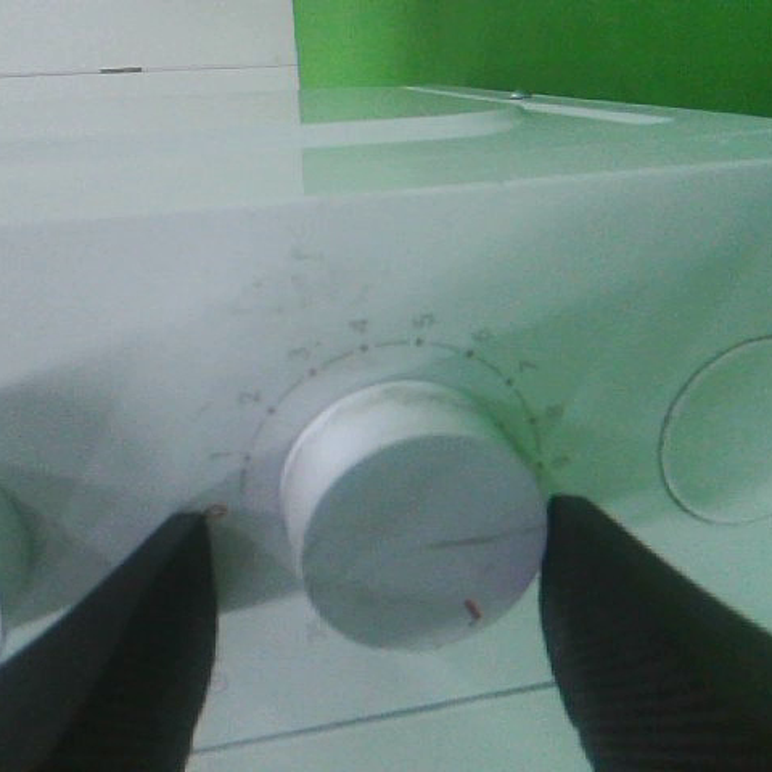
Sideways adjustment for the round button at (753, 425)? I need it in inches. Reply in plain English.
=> The left/right gap between the gripper fingers and the round button at (753, 425) measures 2.5 in to the right.
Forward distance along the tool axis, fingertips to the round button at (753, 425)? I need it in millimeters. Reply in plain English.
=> For the fingertips to be even with the round button at (753, 425), the arm must advance 16 mm.
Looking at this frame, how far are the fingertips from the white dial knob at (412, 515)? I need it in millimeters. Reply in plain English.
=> The white dial knob at (412, 515) sits 16 mm from the gripper's fingertips.
